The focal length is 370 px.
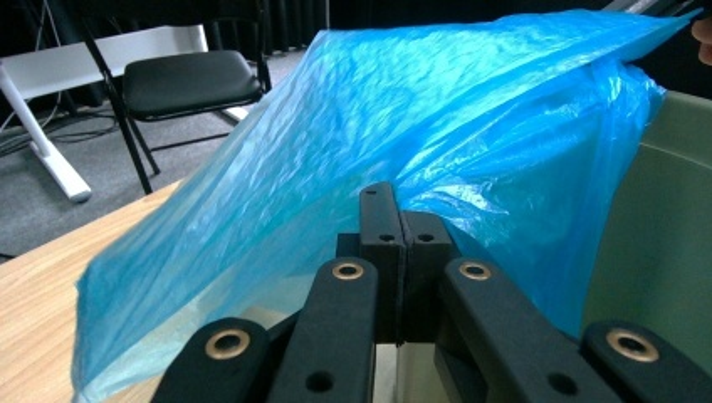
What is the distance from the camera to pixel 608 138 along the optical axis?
0.447 ft

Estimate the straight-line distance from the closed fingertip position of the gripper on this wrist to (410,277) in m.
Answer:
0.033

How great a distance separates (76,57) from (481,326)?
1.894 metres

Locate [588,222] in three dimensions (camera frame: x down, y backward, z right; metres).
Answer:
(0.008, -0.136, 0.087)

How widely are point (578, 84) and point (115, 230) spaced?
1.379ft

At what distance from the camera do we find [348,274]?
0.075m

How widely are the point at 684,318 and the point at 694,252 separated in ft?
0.138

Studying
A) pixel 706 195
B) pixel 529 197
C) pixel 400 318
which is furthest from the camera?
pixel 706 195

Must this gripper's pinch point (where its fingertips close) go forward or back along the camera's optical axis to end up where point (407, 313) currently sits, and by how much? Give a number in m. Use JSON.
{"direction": "back", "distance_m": 0.030}

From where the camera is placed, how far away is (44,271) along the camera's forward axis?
0.336 meters

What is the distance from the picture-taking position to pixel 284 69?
2257 millimetres

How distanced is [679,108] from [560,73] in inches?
4.71

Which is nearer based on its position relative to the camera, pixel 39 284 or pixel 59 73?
pixel 39 284

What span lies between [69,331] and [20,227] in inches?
49.80

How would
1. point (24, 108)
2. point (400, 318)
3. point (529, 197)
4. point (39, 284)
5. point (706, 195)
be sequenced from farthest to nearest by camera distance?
point (24, 108) > point (39, 284) > point (706, 195) > point (529, 197) > point (400, 318)

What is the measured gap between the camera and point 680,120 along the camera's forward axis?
0.675ft

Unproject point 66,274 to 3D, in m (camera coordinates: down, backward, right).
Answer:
(0.067, -0.334, -0.268)

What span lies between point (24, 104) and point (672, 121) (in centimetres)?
181.2

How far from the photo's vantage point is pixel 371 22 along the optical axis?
4.512ft

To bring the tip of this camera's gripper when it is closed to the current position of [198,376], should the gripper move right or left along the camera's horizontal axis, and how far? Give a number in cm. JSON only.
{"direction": "left", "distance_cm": 3.2}

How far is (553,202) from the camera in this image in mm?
126

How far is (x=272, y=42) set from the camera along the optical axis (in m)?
2.384

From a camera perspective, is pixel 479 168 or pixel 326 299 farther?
pixel 479 168

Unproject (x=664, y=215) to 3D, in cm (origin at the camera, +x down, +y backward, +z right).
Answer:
(0.8, -21.9, 18.7)

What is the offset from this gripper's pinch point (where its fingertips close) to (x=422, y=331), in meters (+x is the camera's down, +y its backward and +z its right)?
(0.023, 0.029, 0.006)

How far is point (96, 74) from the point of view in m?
1.513

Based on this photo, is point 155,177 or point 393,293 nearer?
point 393,293
